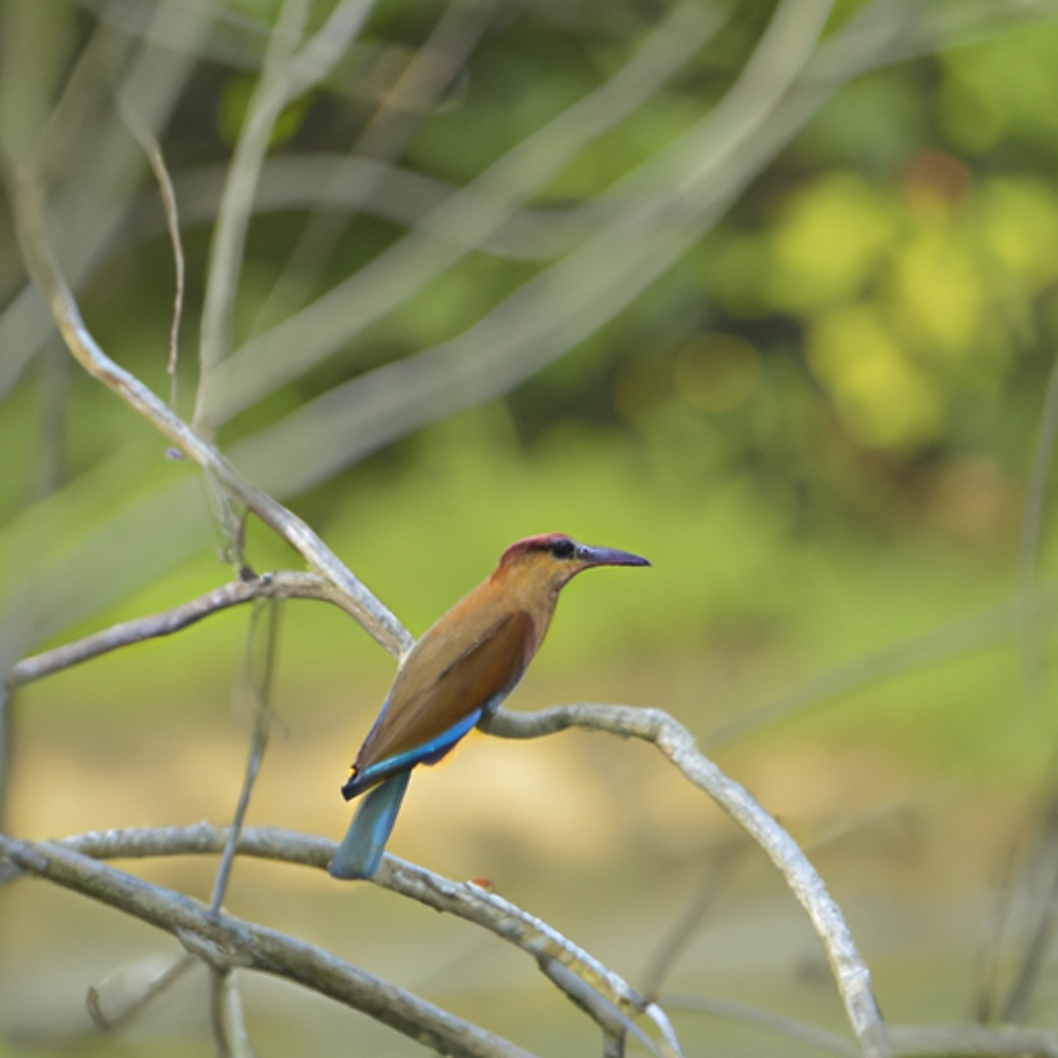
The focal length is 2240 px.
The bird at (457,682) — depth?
1098 mm
